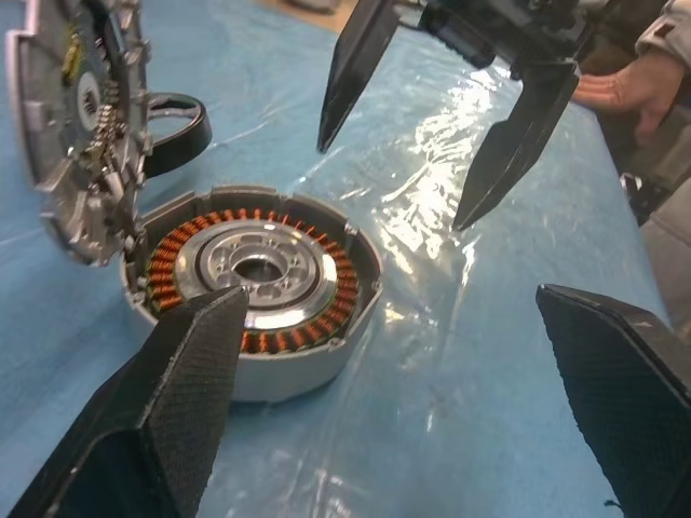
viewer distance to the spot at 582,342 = 8.3 centimetres.
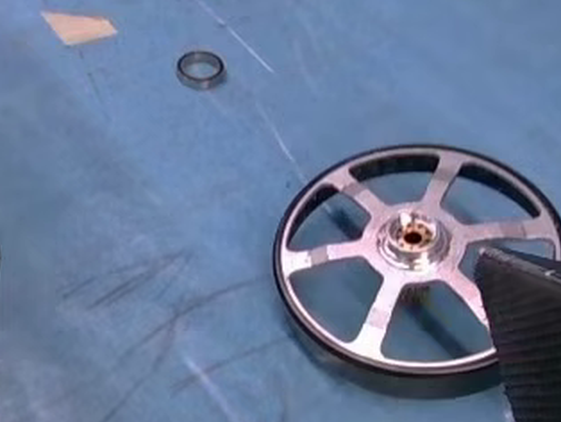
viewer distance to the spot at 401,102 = 28.0 centimetres.
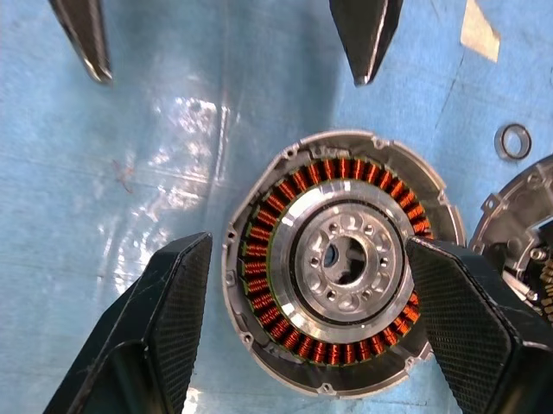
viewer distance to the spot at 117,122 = 13.2 centimetres.
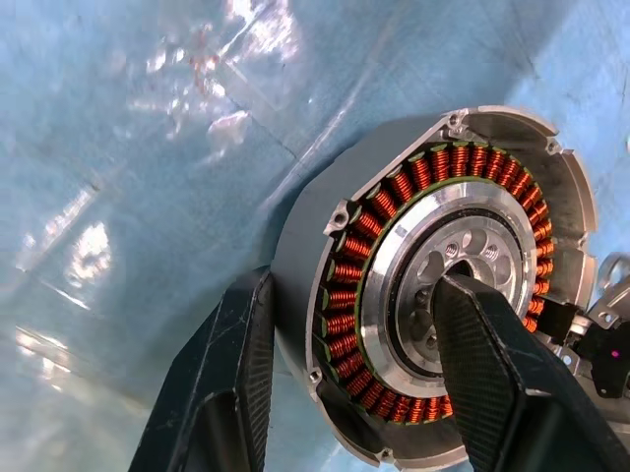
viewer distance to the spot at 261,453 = 7.4 centimetres.
